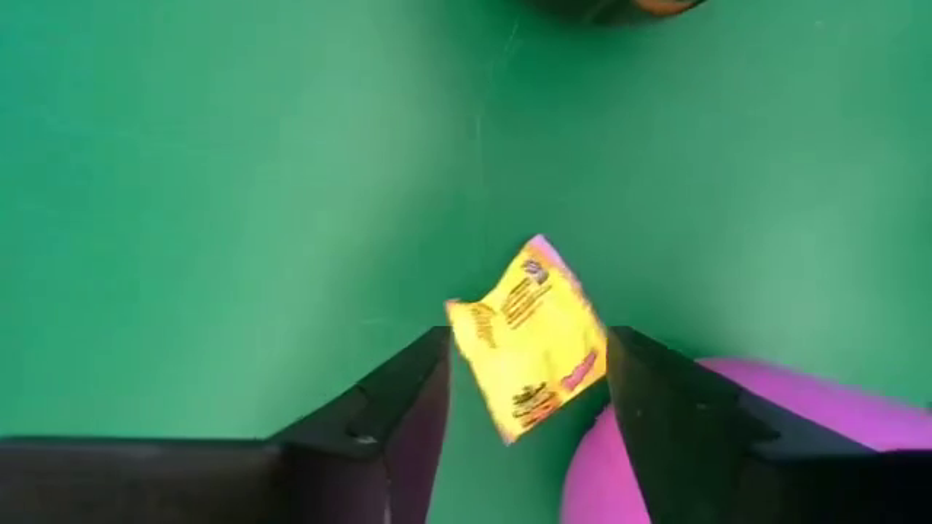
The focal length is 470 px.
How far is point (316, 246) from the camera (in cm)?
21.8
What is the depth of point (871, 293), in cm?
25.2
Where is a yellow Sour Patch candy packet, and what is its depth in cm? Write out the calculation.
Location: (529, 332)
Opposite edges: (475, 375), (583, 296)
Size in the image = sqrt((583 - 475)^2 + (375 - 296)^2) = 134 px
Actual size ≈ 6.4 cm
Distance from the camera = focal length * actual size / size in the image = 470 * 6.4 / 134 = 22.4 cm
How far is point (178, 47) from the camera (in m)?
0.203
